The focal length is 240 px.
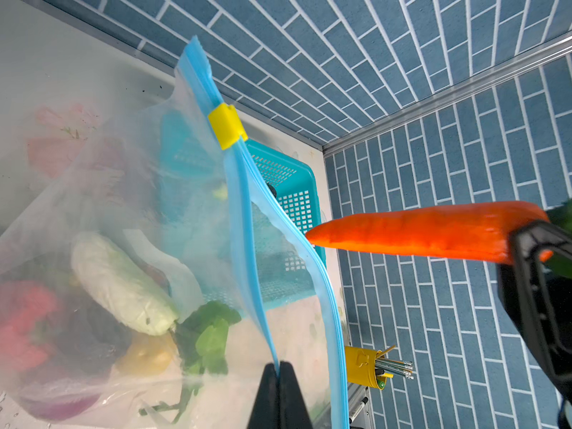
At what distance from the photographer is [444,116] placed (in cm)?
72.1

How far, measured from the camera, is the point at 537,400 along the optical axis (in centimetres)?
56.9

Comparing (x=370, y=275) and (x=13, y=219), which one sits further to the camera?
(x=370, y=275)

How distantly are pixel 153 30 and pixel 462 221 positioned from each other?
1.611 ft

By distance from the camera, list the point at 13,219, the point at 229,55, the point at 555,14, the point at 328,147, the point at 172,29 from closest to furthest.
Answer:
the point at 13,219 → the point at 172,29 → the point at 229,55 → the point at 555,14 → the point at 328,147

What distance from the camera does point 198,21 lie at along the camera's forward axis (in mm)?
396

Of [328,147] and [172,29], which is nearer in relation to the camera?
[172,29]

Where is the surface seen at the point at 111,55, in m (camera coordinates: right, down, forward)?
(-0.263, -0.222, 0.369)

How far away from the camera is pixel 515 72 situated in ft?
2.071

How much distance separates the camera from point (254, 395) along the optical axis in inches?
12.93

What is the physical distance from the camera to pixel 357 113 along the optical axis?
74.3 centimetres

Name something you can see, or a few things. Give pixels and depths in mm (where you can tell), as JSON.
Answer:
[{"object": "zipper", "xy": [240, 207]}, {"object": "orange carrot", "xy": [415, 234], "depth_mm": 151}]

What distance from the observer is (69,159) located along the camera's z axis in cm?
30.0

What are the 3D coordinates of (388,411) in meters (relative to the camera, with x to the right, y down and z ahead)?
(0.342, 0.611, 0.765)

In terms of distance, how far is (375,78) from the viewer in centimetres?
60.3

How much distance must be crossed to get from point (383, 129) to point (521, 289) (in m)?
0.767

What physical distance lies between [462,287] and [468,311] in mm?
60

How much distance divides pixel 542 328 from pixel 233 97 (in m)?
0.600
